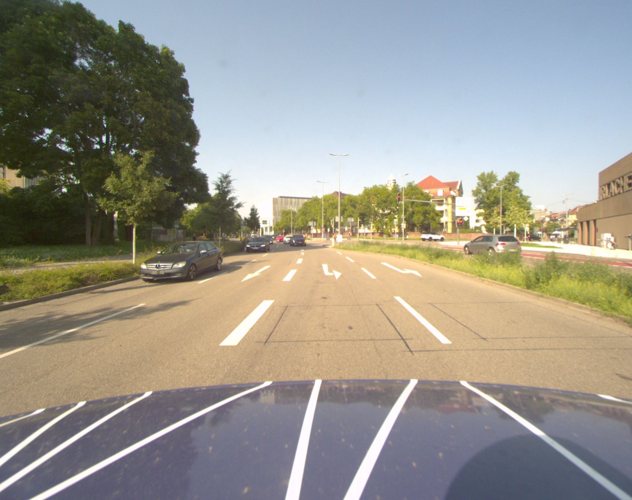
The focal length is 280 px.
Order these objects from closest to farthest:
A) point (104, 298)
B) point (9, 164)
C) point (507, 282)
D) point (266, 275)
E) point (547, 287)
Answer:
1. point (547, 287)
2. point (507, 282)
3. point (104, 298)
4. point (266, 275)
5. point (9, 164)

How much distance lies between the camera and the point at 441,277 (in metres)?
10.1

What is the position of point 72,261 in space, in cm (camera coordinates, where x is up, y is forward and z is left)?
(-62, 1589, 1352)

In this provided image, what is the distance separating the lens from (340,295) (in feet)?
25.9

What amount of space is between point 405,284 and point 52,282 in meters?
10.7

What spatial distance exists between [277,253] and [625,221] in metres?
28.4

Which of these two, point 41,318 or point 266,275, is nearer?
point 41,318

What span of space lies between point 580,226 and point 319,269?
39.7 m

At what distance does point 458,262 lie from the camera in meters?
12.7

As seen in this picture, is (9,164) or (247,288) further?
(9,164)

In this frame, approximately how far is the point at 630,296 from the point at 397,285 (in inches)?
202

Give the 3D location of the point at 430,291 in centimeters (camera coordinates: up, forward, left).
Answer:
(-117, 808, -325)

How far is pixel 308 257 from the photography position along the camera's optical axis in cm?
2016

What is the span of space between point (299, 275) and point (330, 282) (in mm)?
2484

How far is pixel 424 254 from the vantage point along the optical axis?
14817 mm

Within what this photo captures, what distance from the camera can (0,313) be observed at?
657 cm

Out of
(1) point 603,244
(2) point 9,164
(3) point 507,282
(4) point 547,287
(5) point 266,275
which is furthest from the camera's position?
(1) point 603,244

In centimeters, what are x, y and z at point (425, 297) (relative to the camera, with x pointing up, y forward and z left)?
(-122, 734, -282)

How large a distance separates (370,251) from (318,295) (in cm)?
1451

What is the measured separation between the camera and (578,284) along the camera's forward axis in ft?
19.6

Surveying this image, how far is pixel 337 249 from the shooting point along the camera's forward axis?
27336 mm

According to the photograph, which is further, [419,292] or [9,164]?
[9,164]

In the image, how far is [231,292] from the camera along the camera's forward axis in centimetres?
874
